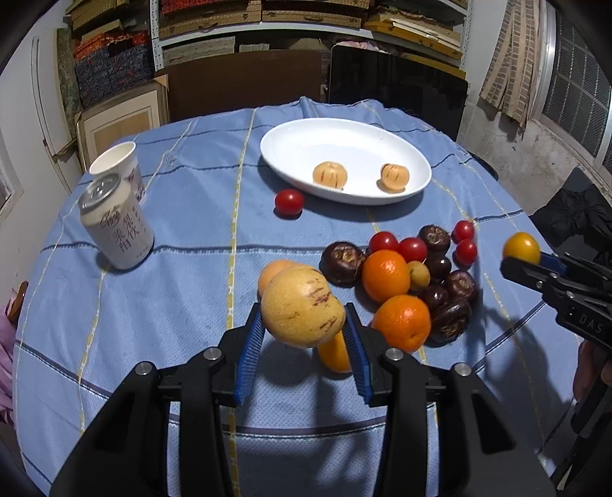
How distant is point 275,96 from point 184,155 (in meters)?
0.96

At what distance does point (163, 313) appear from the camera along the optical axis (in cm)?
18.1

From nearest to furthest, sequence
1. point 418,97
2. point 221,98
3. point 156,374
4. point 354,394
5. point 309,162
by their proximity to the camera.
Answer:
point 156,374 < point 354,394 < point 309,162 < point 221,98 < point 418,97

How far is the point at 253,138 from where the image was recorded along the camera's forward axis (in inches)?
15.75

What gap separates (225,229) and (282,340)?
0.17 meters

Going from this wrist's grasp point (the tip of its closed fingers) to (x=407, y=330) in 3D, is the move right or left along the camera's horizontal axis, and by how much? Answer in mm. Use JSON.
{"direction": "right", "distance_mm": 73}

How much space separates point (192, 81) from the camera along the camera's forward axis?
88.2 cm

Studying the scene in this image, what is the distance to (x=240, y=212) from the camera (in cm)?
26.3

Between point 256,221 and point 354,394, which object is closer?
point 354,394

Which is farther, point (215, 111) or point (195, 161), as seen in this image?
point (215, 111)

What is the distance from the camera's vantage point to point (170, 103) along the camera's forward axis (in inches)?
35.98

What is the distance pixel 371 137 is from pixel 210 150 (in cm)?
29.4

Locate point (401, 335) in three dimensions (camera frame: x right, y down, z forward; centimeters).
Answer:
(6.9, 5.7, 14.6)

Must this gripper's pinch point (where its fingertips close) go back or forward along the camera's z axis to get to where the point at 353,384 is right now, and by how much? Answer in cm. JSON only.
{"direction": "forward", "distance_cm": 2.4}

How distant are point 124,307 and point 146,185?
0.697 feet

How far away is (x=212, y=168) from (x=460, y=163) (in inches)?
19.28

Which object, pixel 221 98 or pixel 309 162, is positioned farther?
pixel 221 98

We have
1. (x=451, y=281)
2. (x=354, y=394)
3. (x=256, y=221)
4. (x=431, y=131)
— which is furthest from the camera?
(x=431, y=131)

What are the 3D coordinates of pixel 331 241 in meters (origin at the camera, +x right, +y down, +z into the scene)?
(0.030, -0.012, 0.243)

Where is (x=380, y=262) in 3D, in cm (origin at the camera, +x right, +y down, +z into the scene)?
(6.2, 0.8, 18.0)

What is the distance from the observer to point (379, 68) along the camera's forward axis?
195.3 cm

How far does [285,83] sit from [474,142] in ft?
4.42

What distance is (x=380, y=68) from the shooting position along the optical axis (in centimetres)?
194.3

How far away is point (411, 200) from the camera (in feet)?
0.99

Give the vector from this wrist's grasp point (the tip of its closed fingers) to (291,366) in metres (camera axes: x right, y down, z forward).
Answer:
(-0.008, 0.051, 0.033)

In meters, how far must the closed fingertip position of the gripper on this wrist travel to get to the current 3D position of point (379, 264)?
0.08

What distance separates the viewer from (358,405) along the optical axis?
0.14 meters
